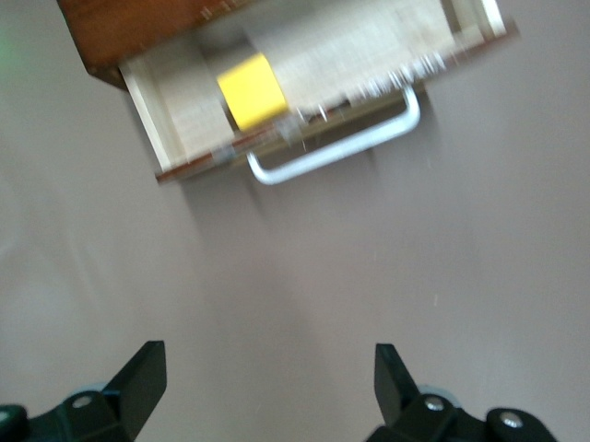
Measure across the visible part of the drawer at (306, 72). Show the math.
True size ≈ 33.2 cm
Opposite edges: (139, 114), (509, 23)
Apparent size = √((509 − 139)² + (114 − 23)²) = 381 px
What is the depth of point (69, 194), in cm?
53.2
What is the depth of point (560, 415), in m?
0.48
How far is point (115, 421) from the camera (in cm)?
10.2
